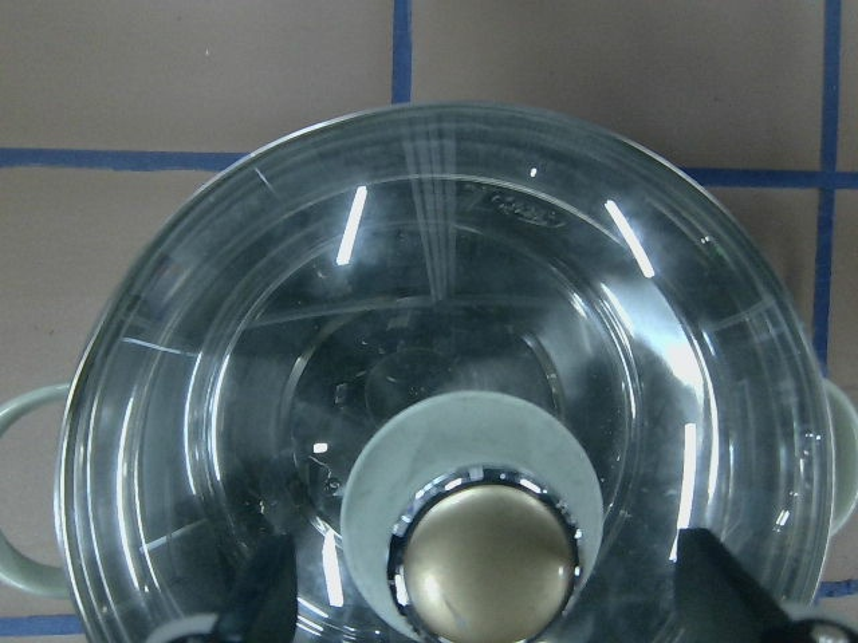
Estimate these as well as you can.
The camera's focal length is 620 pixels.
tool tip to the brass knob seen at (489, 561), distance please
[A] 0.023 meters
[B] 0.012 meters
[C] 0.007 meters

[A] 0.023 meters

